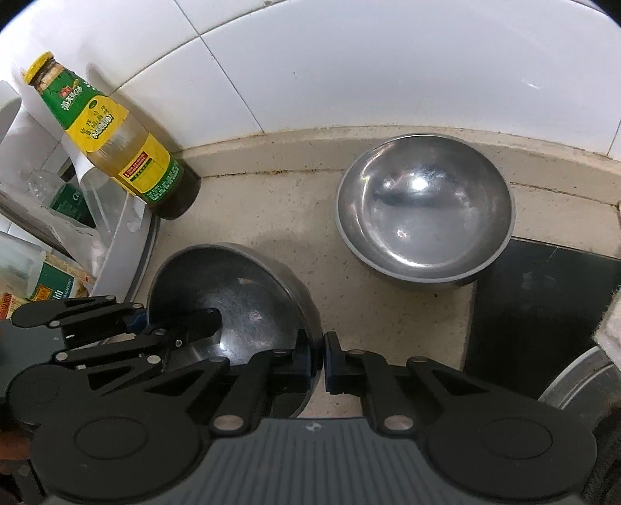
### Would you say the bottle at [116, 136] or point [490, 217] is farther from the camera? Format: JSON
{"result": "bottle at [116, 136]"}

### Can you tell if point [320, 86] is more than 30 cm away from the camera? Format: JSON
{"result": false}

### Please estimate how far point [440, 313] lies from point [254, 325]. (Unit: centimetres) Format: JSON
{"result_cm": 12.3}

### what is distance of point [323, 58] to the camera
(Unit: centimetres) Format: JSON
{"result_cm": 17.1}

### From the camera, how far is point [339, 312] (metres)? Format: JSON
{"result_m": 0.209}

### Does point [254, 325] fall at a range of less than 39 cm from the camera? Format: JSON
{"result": true}

